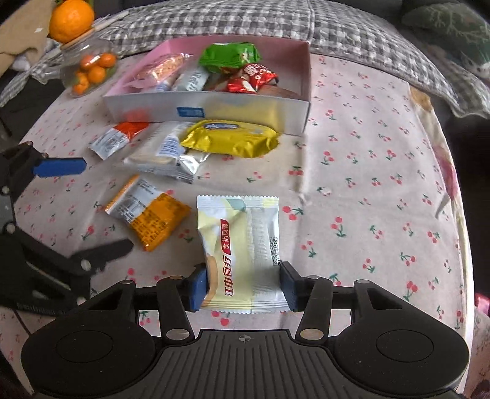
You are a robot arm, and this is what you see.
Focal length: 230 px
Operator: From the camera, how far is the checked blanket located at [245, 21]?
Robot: Depth: 30.9 cm.
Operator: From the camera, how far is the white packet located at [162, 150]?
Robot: Depth: 17.0 cm.
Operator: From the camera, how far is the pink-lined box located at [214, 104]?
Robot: Depth: 21.3 cm.
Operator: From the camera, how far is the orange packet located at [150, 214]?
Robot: Depth: 17.6 cm.
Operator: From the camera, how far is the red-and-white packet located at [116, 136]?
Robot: Depth: 23.3 cm.
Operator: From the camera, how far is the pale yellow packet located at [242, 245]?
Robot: Depth: 13.8 cm.
